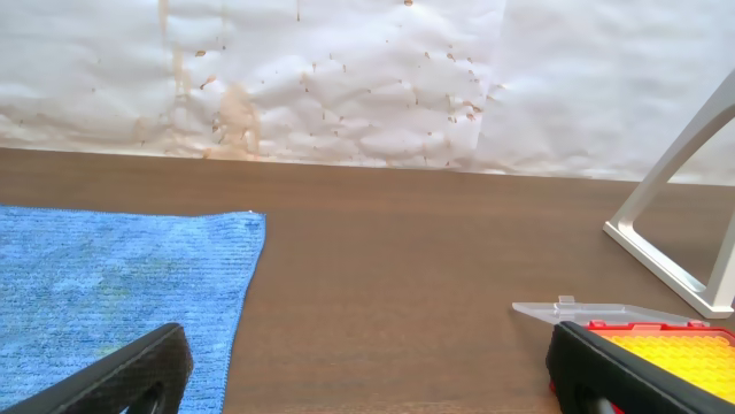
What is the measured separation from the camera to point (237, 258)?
383 mm

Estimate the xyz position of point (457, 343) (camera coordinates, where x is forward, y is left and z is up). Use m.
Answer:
(0.317, -0.084, -0.115)

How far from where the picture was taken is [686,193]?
2.142ft

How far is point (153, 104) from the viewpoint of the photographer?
1.810 feet

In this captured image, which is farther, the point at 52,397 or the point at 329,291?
the point at 329,291

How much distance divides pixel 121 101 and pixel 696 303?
0.762 m

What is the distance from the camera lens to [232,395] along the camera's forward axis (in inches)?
10.14

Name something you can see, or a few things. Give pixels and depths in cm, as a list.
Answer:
- papered wall (368, 81): 56.6 cm
- cloth (116, 300): 31.7 cm

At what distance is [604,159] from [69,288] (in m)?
0.790

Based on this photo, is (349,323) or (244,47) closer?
(349,323)

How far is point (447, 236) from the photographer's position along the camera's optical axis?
46.4 cm

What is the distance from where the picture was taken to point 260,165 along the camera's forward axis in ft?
1.958

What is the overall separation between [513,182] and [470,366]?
411 mm

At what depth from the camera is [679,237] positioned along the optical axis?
0.516m

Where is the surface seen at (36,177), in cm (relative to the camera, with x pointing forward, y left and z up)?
(49.0, 42.9, 4.1)

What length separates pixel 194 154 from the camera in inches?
23.42

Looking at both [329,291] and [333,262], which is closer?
[329,291]

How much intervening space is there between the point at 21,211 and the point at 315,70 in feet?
1.318
